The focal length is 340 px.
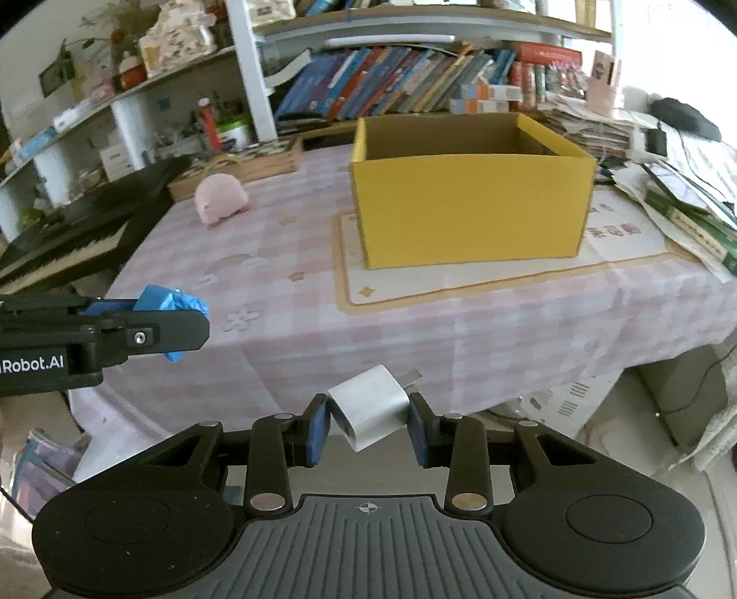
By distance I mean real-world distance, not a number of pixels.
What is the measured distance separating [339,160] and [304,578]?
69.5cm

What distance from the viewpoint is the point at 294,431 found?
9.8 centimetres

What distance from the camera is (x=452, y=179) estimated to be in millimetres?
278

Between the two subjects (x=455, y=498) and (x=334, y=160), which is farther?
(x=334, y=160)

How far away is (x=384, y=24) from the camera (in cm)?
63.7

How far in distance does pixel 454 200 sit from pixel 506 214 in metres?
0.05

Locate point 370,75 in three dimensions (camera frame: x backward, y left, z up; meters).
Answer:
(-0.680, 0.001, 0.586)

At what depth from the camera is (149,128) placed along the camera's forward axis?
77.1 cm

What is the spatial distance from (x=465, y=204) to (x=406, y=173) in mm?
62

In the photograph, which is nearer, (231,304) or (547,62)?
(231,304)

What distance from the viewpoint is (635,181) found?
0.44 meters

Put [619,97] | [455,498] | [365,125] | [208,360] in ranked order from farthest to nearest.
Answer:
[619,97] > [365,125] > [208,360] > [455,498]

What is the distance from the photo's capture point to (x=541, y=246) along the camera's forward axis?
0.32 metres

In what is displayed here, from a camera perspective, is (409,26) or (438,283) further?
(409,26)

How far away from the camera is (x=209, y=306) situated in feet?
1.14

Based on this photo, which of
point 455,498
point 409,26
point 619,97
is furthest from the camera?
point 409,26

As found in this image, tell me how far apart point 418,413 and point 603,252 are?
35.9cm

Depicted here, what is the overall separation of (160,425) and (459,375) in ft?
1.31

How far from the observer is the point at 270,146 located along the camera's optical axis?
64.6cm

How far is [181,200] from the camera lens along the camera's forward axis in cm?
62.6

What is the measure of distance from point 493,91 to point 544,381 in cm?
70.5

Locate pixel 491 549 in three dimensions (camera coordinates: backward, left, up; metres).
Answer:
(-0.041, -0.018, -0.035)

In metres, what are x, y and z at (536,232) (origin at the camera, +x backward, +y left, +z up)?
(-0.313, -0.168, 0.087)
